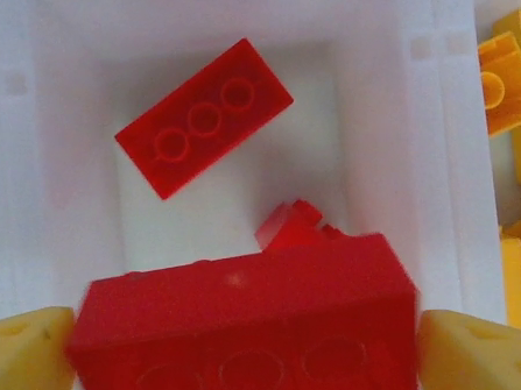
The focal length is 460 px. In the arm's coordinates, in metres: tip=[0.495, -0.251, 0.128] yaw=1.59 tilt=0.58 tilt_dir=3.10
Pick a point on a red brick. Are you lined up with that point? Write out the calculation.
Red brick: at (241, 342)
Going straight down, the gripper lands at: (246, 303)
Gap right in the image: about -0.002 m
Gap up in the image: about -0.003 m
Image right, in the arm's axes = (cos(yaw), sin(yaw)) = (cos(1.59), sin(1.59)) = (-0.019, 1.000)
Image up, in the arm's axes = (-sin(yaw), cos(yaw)) = (-1.000, -0.019)
Move = gap right * image right + gap up * image up = -0.002 * (-0.019, 1.000) + (-0.003) * (-1.000, -0.019) = (0.003, -0.002) m
New position = tip + move = (0.495, -0.251) + (0.003, -0.002) = (0.498, -0.253) m
Distance to move = sqrt(0.003^2 + (-0.002)^2) = 0.004 m
Lined up (within 0.02 m)? 0.004 < 0.02, so yes
